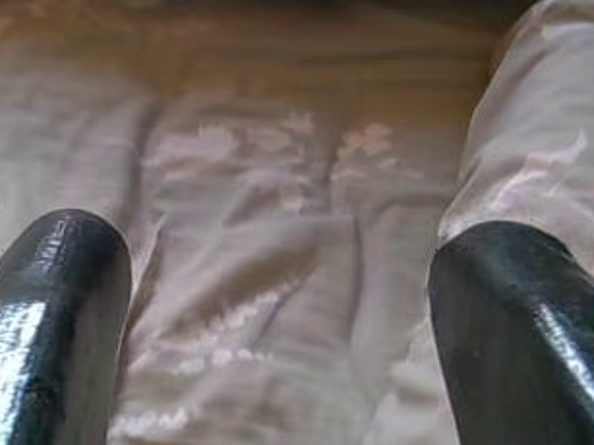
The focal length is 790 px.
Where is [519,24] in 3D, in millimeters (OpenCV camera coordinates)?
(162, -146, 591)

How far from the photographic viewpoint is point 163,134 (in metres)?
0.550

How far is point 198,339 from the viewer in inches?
17.06

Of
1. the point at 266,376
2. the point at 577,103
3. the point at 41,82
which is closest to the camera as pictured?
the point at 266,376

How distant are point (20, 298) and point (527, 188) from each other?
15.20 inches

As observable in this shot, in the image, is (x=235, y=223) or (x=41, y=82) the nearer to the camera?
(x=235, y=223)

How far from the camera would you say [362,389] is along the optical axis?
16.99 inches

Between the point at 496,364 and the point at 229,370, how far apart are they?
1.135 feet

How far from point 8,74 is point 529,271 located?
0.551 meters

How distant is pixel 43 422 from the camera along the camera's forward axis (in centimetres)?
6.1

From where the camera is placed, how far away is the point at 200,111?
0.572 m

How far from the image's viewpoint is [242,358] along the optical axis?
429 mm

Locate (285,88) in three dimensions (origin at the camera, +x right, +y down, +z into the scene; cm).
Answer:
(-1.1, -10.3, 60.2)

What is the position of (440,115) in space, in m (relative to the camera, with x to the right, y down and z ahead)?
(0.105, -0.081, 0.601)

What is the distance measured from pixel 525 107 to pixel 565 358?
0.453 metres

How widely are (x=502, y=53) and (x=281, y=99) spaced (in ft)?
0.551

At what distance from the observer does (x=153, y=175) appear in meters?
0.522

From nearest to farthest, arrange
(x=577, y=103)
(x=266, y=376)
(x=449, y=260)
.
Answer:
(x=449, y=260), (x=266, y=376), (x=577, y=103)

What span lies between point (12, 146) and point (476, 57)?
1.200 ft

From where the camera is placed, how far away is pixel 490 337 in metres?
0.090

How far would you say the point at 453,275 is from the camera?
0.338 ft

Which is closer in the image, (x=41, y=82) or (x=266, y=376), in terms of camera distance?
(x=266, y=376)
